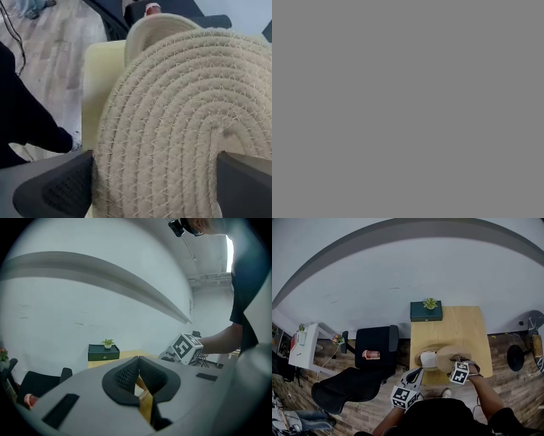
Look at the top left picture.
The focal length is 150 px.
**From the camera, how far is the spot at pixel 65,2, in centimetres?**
149.7 cm

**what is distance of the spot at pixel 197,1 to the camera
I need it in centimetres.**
82.8 cm

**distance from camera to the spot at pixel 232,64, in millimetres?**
89 mm

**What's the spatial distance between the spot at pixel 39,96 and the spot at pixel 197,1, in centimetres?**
133.0 cm

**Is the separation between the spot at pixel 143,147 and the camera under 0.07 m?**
nope

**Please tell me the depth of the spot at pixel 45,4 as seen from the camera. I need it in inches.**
56.5 in

